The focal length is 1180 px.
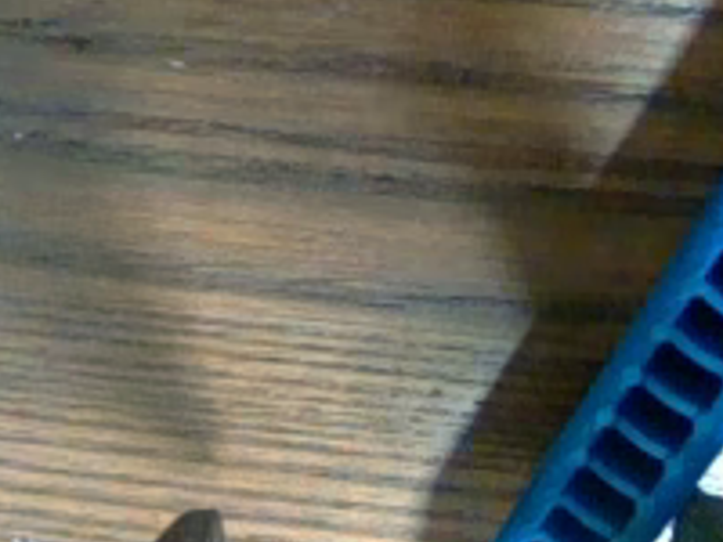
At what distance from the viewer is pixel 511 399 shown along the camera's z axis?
10.3cm

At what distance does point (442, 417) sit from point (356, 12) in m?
0.038

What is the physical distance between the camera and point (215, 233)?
96 mm

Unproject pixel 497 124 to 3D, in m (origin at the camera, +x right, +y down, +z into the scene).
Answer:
(0.010, -0.011, 0.089)

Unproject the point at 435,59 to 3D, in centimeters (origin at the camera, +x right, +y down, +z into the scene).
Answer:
(0.6, -1.6, 8.6)

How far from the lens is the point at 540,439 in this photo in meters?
0.105

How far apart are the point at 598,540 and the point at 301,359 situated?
2.9 cm

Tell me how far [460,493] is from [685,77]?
1.75 inches

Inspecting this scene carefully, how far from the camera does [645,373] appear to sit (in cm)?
9.1

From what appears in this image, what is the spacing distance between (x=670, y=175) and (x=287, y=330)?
3.4 cm

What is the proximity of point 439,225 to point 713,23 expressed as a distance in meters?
0.026

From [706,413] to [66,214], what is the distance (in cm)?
5.3

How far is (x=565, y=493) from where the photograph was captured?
0.098 metres

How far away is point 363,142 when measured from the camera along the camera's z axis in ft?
0.297

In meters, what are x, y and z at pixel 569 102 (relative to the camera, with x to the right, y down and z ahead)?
(0.016, -0.013, 0.087)

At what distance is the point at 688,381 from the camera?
0.092 m

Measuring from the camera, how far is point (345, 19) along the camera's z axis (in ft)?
0.279

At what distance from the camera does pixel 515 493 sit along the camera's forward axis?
10.8 centimetres
